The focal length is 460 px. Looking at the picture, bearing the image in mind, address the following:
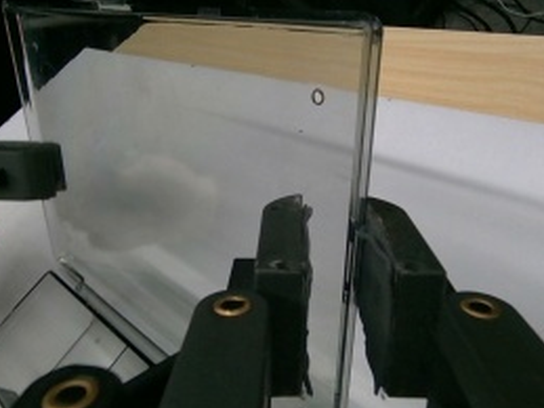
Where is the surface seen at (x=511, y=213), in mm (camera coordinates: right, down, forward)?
(110, 4, 206)

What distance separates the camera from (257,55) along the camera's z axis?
0.097 meters

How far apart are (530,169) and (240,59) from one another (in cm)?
17.5

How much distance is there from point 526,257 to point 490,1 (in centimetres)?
143.8

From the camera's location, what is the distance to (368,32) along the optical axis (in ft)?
0.261

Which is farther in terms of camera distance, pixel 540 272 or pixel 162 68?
pixel 540 272

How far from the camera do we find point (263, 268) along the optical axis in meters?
0.071

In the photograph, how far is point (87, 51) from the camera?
172mm

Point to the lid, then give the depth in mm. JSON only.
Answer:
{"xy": [185, 137], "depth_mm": 137}

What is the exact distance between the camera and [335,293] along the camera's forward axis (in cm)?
9.7

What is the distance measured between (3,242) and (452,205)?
12.94 inches

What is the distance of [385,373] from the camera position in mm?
76

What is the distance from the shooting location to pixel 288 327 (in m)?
0.072

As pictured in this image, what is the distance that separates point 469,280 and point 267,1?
1428 mm

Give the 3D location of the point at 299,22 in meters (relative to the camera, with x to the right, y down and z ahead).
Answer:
(0.005, -0.035, 0.088)

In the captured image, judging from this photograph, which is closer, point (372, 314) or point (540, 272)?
point (372, 314)

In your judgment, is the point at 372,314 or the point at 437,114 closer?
the point at 372,314

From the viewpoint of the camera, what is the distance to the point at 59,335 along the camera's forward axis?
0.250 metres
